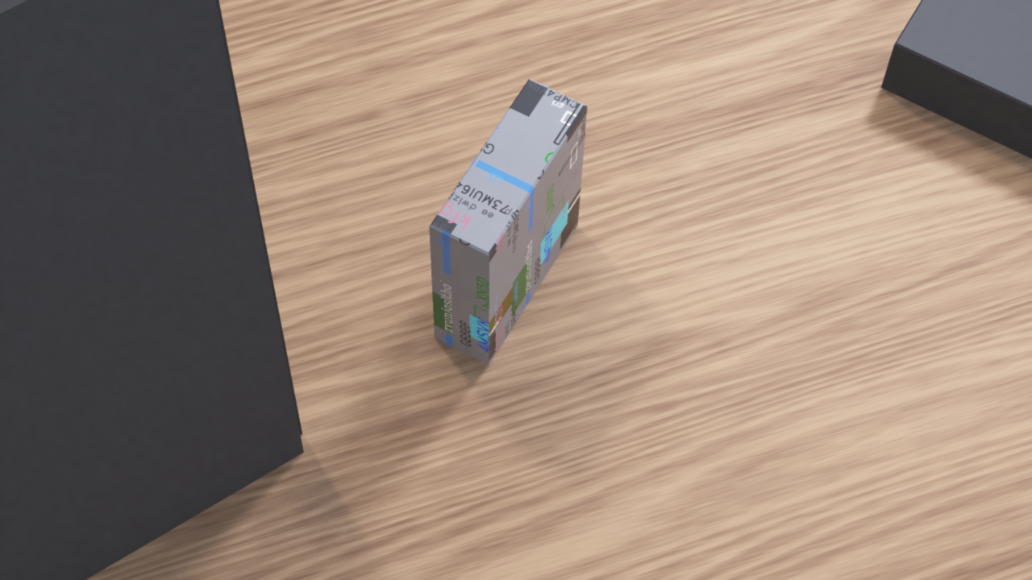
Query: For the box seen at 507,221 and the spot at 475,16, which is farther from the camera?
Result: spot at 475,16
Query: Tell me the distance from the camera to the spot at 512,315. (Unit: millimetres) Just the number.
Result: 777
Query: How far away from the viewer does the spot at 380,80 sit in millimetres? Just the number.
Result: 844
Query: distance from camera to the spot at 439,402 in millimetres? Just the number.
Result: 772
Query: Order the spot at 458,161 and the spot at 258,399 by distance to the camera: which is closest?
Result: spot at 258,399
Query: Checking: how far is the spot at 472,139 from my camera right now in millimetres? Just the number.
Result: 830
Query: Please give distance of the spot at 472,139 from the box seen at 507,221. (Unit: millimetres) Just the number.
Result: 127
